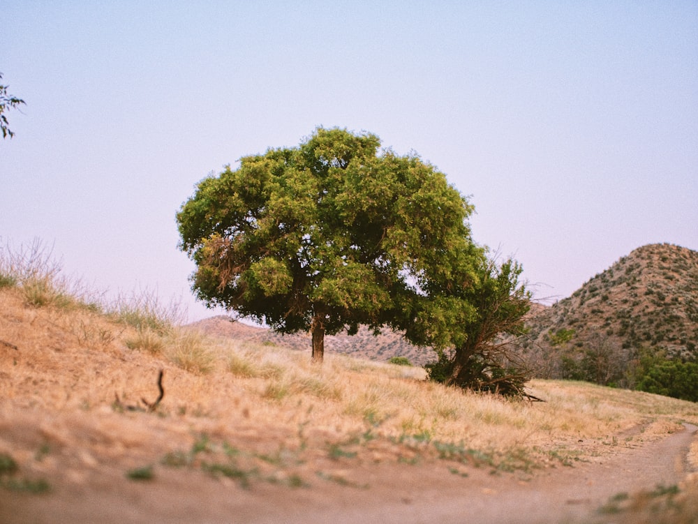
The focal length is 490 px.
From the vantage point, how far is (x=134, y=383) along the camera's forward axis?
798 centimetres

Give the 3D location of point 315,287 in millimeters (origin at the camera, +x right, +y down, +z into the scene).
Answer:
(-1175, 872, 17078)

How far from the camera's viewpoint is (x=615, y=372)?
5503 centimetres

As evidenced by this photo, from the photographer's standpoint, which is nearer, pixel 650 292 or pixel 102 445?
pixel 102 445

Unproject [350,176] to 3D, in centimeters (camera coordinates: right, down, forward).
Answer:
(6, -302, 1733)

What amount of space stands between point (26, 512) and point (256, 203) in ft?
53.6

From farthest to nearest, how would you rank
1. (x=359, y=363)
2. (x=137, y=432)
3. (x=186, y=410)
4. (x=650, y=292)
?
1. (x=650, y=292)
2. (x=359, y=363)
3. (x=186, y=410)
4. (x=137, y=432)

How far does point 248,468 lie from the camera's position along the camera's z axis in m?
3.46

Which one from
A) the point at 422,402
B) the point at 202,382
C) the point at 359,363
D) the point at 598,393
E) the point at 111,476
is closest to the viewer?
the point at 111,476

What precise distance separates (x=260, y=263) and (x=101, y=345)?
6.92 m

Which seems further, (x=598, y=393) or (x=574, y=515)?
(x=598, y=393)

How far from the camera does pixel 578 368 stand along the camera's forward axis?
5559 centimetres

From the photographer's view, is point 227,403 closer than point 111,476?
No

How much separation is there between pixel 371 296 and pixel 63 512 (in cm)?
1425

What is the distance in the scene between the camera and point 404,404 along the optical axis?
466 inches

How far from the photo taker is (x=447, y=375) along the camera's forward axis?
2027 cm

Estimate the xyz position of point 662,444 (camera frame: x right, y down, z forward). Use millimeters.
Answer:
(7673, 4465, 12062)

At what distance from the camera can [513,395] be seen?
1955 centimetres

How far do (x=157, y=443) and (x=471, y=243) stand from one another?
1769 centimetres

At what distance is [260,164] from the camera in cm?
1786

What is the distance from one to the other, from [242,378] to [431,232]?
9.23m

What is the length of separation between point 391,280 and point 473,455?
12.1 m

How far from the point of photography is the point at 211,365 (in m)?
10.2
